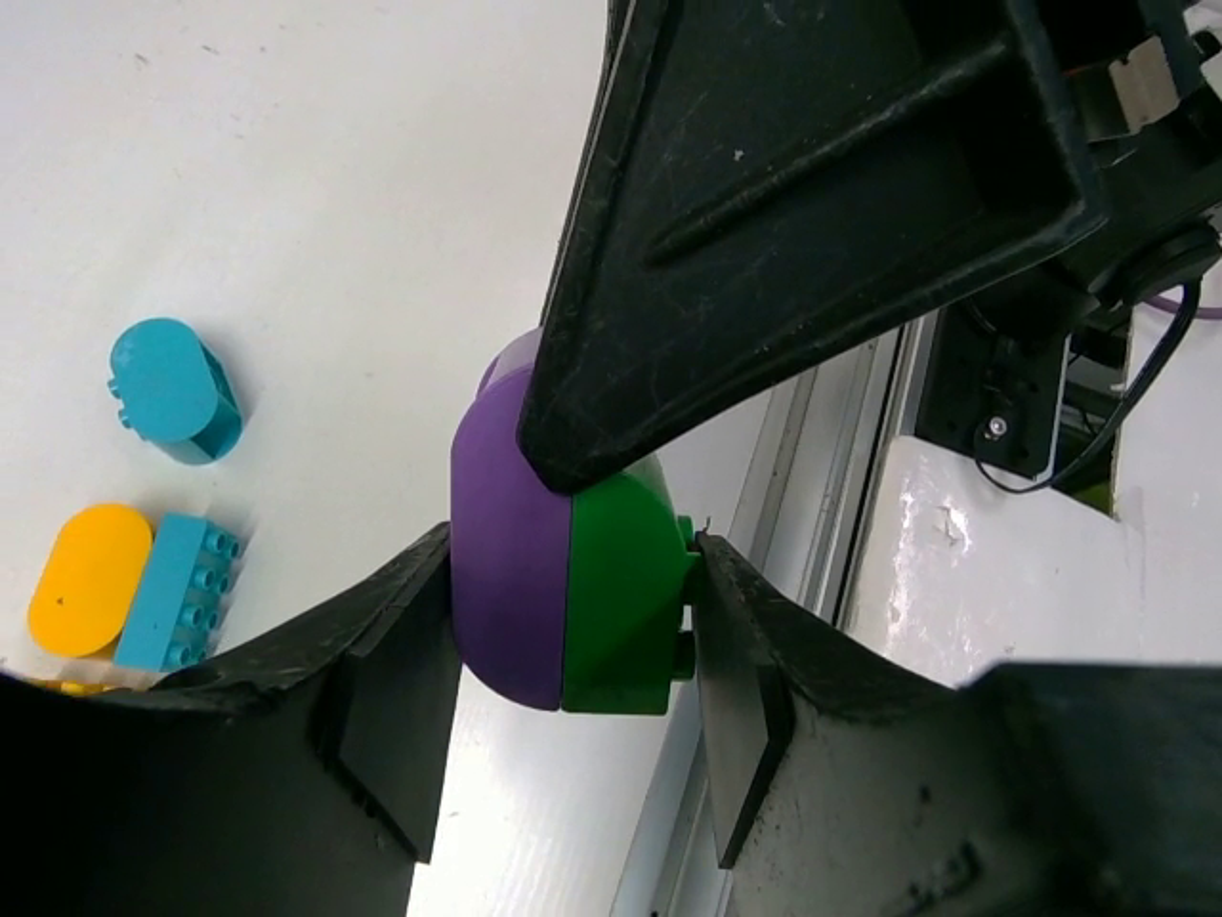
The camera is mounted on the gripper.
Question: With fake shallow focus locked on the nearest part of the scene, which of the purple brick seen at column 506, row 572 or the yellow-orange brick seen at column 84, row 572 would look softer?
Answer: the yellow-orange brick

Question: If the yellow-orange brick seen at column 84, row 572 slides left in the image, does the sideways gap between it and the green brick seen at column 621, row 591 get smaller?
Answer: no

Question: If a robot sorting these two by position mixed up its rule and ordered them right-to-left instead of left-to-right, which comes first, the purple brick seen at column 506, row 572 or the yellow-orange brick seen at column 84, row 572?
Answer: the purple brick

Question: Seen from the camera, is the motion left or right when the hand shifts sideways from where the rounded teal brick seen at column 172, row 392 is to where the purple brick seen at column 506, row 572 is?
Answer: right

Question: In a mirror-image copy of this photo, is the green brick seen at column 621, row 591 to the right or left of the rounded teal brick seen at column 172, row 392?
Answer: left

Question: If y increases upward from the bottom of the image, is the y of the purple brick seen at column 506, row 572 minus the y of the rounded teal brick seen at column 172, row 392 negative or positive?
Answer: negative

